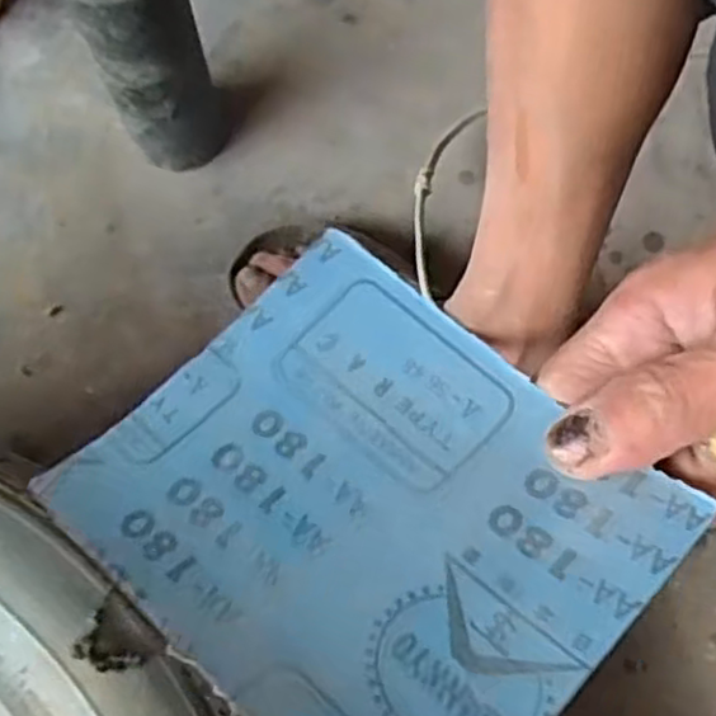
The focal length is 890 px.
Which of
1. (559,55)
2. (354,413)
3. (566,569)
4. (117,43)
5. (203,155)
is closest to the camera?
(566,569)

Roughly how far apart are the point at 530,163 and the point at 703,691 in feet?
1.170

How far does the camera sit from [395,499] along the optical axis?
0.772ft

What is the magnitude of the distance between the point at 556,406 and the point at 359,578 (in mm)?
71

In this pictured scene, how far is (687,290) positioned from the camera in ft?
0.747

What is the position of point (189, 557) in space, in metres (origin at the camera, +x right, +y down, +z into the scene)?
(-0.042, 0.050, 0.225)

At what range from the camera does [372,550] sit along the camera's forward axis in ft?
0.740

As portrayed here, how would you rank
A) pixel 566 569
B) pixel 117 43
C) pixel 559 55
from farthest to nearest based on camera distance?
pixel 117 43
pixel 559 55
pixel 566 569

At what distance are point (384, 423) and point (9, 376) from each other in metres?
0.453

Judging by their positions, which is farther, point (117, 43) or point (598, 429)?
point (117, 43)

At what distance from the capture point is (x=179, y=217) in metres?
0.658

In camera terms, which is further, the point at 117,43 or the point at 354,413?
the point at 117,43

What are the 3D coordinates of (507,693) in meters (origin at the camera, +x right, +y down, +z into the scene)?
(0.034, 0.076, 0.198)

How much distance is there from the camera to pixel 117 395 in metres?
0.633

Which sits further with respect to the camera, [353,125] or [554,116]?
[353,125]

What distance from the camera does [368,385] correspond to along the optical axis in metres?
0.254

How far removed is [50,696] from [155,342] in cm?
31.8

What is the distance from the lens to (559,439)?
0.231 m

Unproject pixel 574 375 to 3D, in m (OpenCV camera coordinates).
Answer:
(0.059, 0.005, 0.240)

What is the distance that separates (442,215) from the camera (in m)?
0.658

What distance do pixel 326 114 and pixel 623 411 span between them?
0.518m

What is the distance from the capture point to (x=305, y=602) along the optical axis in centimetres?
21.6

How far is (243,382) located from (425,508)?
66mm
